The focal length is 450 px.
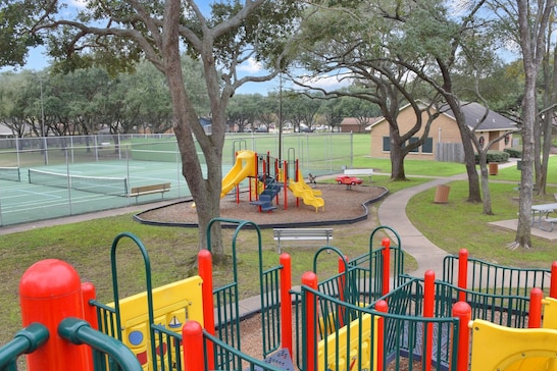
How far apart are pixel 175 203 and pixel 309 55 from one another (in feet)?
28.0

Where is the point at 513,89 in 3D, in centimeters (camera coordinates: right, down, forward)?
(1455, -597, 2756)

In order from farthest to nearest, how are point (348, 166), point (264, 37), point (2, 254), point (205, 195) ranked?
point (348, 166), point (264, 37), point (2, 254), point (205, 195)

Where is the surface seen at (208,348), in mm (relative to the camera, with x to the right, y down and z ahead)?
(-689, 1607, 4527)

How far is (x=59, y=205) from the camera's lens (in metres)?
18.1

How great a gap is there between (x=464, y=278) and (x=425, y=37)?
9.79m

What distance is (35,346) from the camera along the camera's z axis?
1512 millimetres

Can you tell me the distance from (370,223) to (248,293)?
6.98 meters

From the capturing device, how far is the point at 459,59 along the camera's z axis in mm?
20370

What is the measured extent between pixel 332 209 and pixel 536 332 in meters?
13.2

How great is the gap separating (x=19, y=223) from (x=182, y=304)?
487 inches

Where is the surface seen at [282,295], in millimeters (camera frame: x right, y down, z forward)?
(43, 1288, 5349)

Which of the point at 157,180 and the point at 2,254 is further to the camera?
the point at 157,180

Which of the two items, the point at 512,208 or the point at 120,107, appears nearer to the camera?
the point at 512,208

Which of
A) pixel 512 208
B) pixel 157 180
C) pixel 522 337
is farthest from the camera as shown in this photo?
pixel 157 180

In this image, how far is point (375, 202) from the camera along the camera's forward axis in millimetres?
18387

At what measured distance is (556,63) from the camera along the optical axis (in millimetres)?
17476

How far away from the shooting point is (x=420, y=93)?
30467 mm

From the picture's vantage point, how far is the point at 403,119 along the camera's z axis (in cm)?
3977

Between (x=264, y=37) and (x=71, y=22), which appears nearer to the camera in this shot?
(x=71, y=22)

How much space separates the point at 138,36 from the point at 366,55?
447 inches

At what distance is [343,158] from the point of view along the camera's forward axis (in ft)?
116

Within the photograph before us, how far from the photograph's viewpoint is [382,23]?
1135 centimetres
